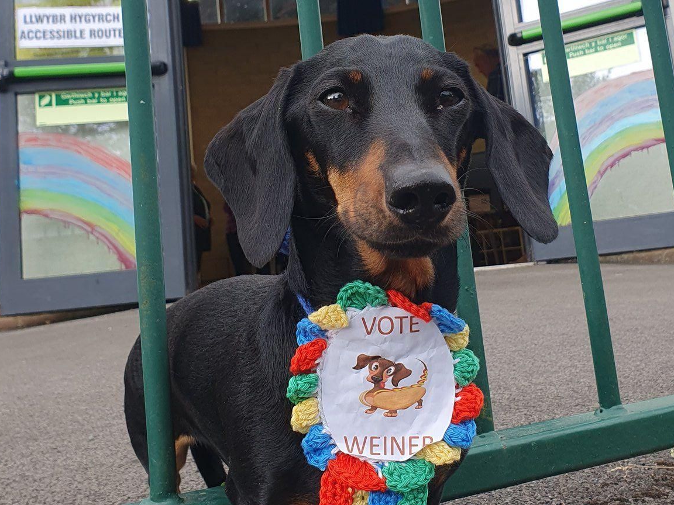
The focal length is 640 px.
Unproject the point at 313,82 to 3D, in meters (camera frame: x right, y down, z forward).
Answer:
(-0.05, -0.35, 1.29)

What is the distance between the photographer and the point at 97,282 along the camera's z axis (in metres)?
4.99

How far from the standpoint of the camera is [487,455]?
1.36 metres

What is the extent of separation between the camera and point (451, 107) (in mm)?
1311

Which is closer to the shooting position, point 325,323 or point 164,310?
point 325,323

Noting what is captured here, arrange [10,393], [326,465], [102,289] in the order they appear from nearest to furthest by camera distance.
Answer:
[326,465] < [10,393] < [102,289]

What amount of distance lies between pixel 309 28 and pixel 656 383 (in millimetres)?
1965

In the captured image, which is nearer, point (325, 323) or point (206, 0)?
point (325, 323)

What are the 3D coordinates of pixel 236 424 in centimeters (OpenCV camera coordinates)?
(-20, 34, 126)

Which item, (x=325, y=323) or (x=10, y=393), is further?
(x=10, y=393)

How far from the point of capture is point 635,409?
1.47m

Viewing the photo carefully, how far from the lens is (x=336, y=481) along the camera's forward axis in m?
1.11

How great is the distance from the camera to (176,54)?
17.3 feet

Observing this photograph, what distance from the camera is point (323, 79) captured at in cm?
126

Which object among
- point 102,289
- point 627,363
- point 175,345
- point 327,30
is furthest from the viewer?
point 327,30

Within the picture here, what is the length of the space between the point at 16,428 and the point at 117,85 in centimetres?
319

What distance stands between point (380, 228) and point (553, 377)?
1954 millimetres

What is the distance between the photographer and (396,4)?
438 inches

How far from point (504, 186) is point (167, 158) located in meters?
4.19

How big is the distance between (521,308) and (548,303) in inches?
8.6

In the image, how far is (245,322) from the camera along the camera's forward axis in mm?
1458

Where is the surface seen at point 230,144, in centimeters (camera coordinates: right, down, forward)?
(-23, -24, 140)

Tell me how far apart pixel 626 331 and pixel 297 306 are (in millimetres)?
2708
